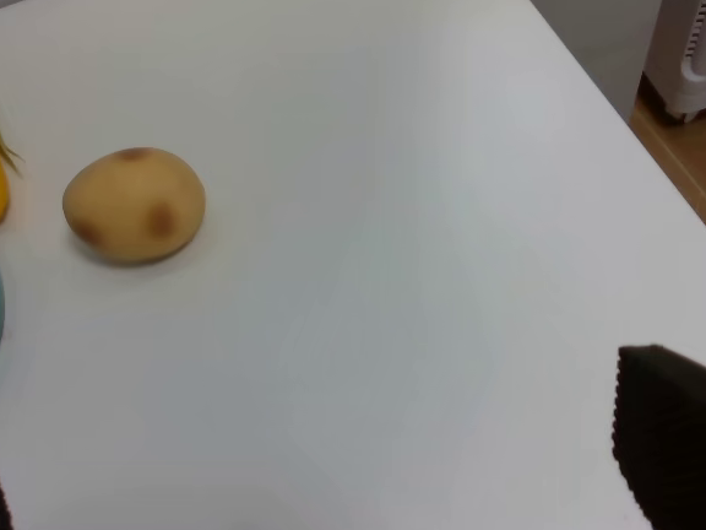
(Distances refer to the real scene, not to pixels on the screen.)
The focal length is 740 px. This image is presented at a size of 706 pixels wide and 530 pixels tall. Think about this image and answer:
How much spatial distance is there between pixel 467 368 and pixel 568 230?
4.04 inches

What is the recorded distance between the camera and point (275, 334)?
38.2cm

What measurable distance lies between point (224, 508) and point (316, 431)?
53mm

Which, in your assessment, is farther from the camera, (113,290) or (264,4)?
(264,4)

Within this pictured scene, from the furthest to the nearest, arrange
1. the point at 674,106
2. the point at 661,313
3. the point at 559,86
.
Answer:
1. the point at 674,106
2. the point at 559,86
3. the point at 661,313

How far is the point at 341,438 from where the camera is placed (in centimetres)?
34.4

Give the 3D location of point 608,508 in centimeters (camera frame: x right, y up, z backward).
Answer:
(10.7, -10.1, -31.2)

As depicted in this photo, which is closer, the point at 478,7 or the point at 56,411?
the point at 56,411

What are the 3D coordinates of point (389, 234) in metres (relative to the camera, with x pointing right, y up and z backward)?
(0.020, 0.017, -0.415)

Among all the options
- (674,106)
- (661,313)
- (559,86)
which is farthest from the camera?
(674,106)

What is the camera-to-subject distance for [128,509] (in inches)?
13.13

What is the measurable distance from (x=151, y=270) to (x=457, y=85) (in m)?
0.229

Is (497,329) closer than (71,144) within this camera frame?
Yes

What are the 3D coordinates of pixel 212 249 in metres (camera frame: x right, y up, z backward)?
(-0.080, 0.009, -0.422)

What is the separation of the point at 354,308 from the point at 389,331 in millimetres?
24

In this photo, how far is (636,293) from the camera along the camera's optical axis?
14.74 inches

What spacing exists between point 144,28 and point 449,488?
16.44 inches

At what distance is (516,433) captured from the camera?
13.23 inches

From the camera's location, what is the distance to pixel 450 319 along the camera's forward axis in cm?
37.7

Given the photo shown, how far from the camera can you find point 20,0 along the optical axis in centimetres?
61.5

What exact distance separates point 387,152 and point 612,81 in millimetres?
703

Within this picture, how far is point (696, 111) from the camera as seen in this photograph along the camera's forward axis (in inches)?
54.65

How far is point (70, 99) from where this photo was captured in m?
0.519
